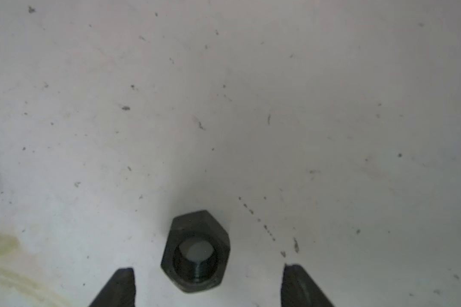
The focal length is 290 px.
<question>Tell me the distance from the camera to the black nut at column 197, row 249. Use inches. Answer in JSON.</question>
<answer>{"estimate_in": 4.5}</answer>
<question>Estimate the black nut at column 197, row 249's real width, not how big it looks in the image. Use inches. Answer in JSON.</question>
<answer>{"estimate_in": 0.9}</answer>
